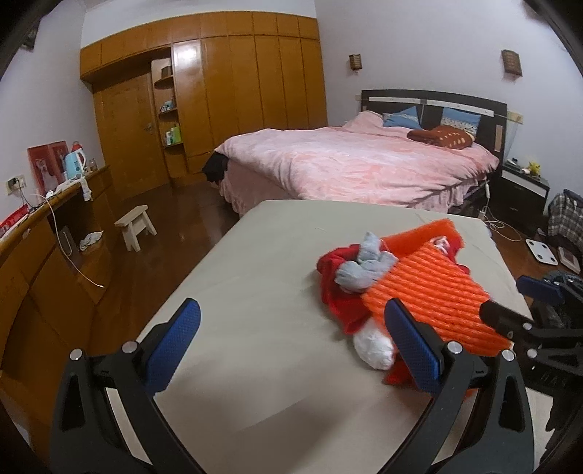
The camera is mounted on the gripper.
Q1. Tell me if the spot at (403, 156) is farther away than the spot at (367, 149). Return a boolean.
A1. false

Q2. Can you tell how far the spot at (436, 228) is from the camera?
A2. 8.8in

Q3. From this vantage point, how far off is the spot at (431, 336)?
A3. 2.8in

